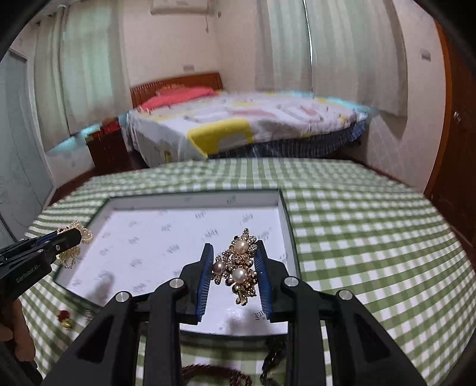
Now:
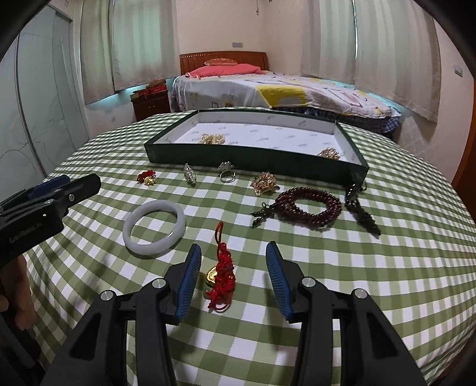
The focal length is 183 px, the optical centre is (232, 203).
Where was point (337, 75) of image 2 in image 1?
[293, 84]
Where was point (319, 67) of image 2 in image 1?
[274, 79]
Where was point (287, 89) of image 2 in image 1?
[226, 126]
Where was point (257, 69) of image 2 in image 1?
[209, 91]
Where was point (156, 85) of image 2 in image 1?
[109, 124]
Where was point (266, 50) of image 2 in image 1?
[219, 69]
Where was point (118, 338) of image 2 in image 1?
on the gripper
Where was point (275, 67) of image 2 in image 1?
[229, 84]
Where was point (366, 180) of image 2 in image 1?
hidden
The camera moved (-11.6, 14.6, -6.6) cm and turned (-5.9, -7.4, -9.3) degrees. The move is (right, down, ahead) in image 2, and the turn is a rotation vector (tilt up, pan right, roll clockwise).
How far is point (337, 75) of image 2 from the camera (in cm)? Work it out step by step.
Same point in image 1: (293, 84)
Lens distortion: too large to triangulate
Depth by eye ≈ 127.9 cm
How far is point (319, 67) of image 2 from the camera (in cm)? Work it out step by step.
Same point in image 1: (274, 79)
Lens distortion: too large to triangulate
Depth by eye ≈ 141.7 cm
